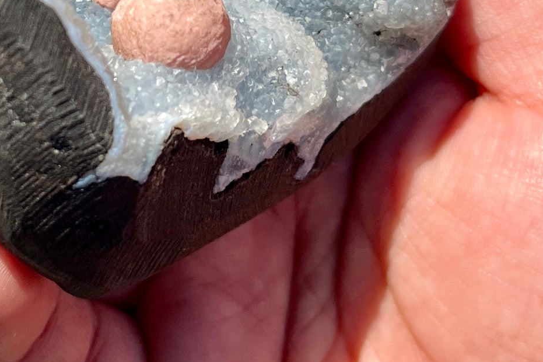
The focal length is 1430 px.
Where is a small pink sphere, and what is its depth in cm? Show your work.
Location: (171, 23)
Endpoints: (111, 16), (230, 31)
Span in the image = sqrt((230 - 111)^2 + (31 - 16)^2) = 120 px
True span: about 1.5 cm
Depth = focal length * true span / span in the image = 1430 * 1.5 / 120 = 17.9 cm
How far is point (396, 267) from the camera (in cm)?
20.6
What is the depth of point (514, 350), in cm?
19.3
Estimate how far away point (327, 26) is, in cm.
19.1
